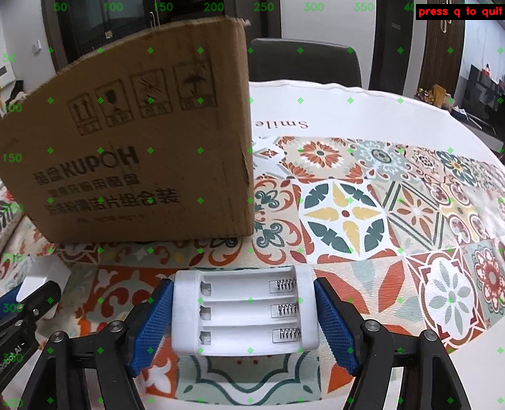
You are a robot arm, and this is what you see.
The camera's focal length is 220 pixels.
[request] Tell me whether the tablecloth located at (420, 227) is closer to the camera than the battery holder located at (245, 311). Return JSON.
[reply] {"estimate": false}
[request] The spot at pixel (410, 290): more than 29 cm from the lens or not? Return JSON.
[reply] {"estimate": false}
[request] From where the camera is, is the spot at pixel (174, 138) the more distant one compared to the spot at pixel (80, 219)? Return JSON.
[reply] {"estimate": false}
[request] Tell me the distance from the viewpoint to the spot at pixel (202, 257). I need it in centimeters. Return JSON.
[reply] {"estimate_cm": 16.8}
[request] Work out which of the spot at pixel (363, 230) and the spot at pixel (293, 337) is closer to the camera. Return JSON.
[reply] {"estimate": "spot at pixel (293, 337)"}
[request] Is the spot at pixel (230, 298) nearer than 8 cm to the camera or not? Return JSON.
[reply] {"estimate": false}
